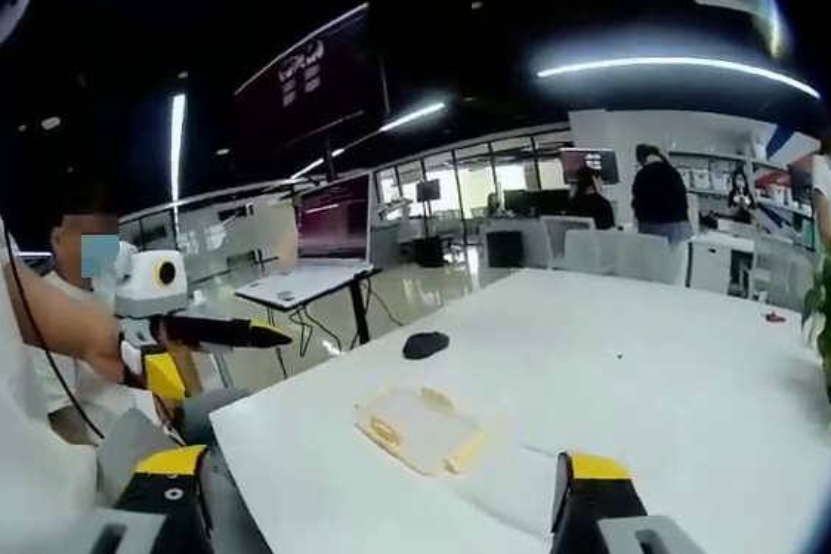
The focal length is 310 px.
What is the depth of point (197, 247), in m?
4.538
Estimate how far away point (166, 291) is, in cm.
25.8
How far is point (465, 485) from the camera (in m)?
0.290
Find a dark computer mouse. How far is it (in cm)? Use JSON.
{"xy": [422, 346], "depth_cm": 60.8}
